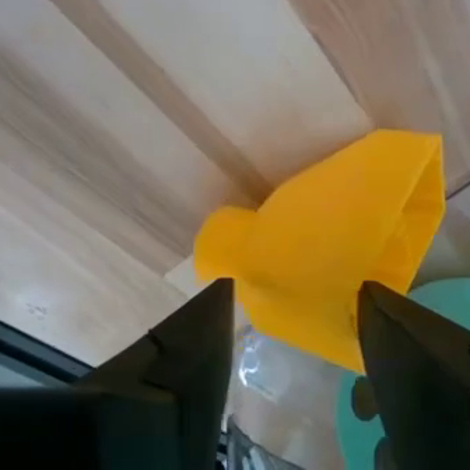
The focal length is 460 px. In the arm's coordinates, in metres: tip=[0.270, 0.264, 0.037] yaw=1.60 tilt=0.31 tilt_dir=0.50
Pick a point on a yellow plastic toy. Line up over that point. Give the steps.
Yellow plastic toy: pixel (328, 239)
Going straight down, the gripper lands at: (288, 267)
Offset right in the picture: about 0.011 m
Offset up in the picture: about 0.005 m
Picture right, in the arm's axes = (cos(yaw), sin(yaw)) = (cos(1.60), sin(1.60)) = (-0.029, 1.000)
Picture up, in the arm's axes = (-sin(yaw), cos(yaw)) = (-1.000, -0.029)
Move = offset right * picture right + offset up * picture up = 0.011 * (-0.029, 1.000) + 0.005 * (-1.000, -0.029) = (-0.005, 0.011) m
Target = tip + move = (0.270, 0.264) + (-0.005, 0.011) = (0.265, 0.275) m
Distance to move = sqrt((-0.005)^2 + 0.011^2) = 0.012 m
Lined up before moving (within 0.02 m)? 0.012 < 0.02, so yes
